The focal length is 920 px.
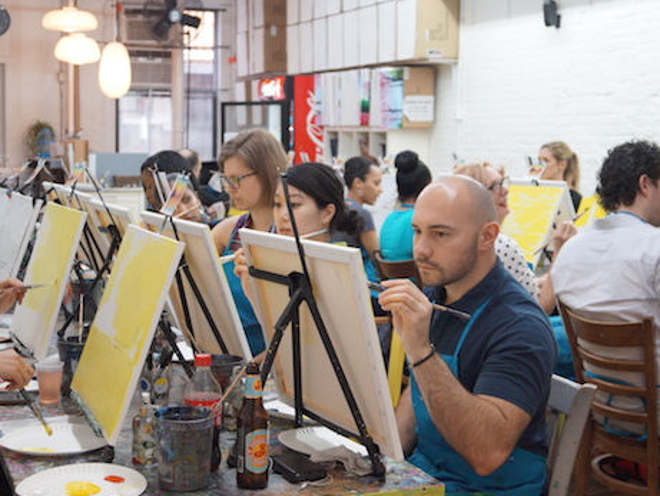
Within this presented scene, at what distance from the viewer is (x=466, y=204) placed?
2.22 m

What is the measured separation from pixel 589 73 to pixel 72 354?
679 cm

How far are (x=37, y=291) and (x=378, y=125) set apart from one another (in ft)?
27.1

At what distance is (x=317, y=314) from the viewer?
6.09ft

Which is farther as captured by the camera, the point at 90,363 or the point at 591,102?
the point at 591,102

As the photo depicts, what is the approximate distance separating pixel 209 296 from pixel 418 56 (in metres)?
8.12

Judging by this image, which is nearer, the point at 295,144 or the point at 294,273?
the point at 294,273

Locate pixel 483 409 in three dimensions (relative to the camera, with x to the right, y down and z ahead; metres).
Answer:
(0.32, 0.34, 1.94)

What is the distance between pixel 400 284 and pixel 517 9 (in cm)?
783

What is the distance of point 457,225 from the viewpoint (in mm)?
2210

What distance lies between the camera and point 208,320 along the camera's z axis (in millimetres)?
2352

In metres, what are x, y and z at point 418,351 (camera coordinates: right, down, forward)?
(0.19, 0.22, 1.96)

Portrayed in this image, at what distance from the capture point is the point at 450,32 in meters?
10.1

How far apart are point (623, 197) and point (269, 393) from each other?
1752mm

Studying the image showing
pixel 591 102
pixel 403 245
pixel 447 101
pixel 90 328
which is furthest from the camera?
pixel 447 101

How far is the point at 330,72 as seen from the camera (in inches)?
485

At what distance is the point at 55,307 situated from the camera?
268cm

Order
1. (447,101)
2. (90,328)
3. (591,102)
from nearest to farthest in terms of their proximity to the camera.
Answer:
(90,328), (591,102), (447,101)

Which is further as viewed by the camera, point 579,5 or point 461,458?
point 579,5

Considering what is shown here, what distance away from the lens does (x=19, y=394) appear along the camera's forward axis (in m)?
2.44

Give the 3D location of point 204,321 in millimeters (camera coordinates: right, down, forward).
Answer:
(-337, 197, 2473)

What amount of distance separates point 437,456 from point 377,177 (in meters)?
4.75

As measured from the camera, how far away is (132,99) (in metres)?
15.5
